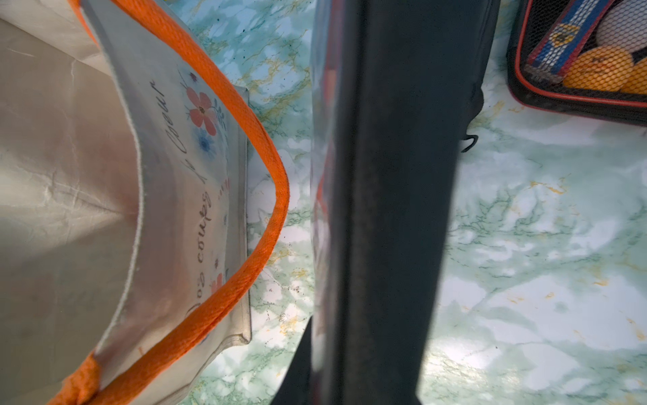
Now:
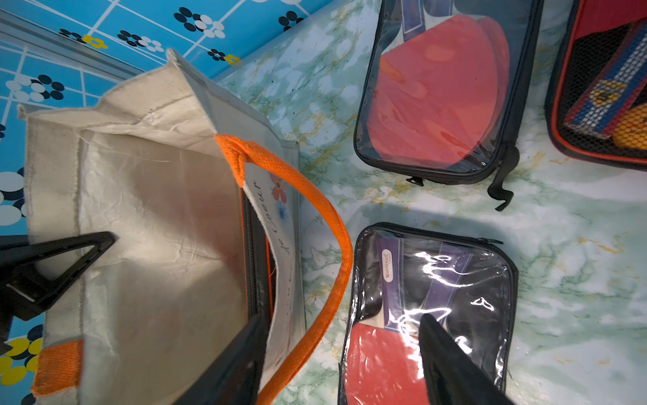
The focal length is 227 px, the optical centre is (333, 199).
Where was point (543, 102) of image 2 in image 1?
[505, 52]
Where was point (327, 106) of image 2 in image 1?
[285, 51]
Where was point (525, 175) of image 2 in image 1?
[486, 123]
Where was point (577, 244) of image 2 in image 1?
[530, 187]
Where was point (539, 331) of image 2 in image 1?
[495, 275]
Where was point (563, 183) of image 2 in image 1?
[518, 130]
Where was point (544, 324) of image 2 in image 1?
[500, 267]
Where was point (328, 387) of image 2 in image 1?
[274, 369]
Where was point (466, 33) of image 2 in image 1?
out of view
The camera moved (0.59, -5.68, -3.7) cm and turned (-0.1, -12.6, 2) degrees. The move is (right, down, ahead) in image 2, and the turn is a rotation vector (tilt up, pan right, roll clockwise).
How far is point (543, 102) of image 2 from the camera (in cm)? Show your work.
Same point in image 1: (505, 52)
Lens distortion: small, but non-square pixels can throw off triangulation
Estimated depth ~ 22.7 cm
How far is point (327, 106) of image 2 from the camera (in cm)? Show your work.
Same point in image 1: (285, 51)
Lens distortion: small, but non-square pixels can throw off triangulation
Estimated depth ~ 36.8 cm
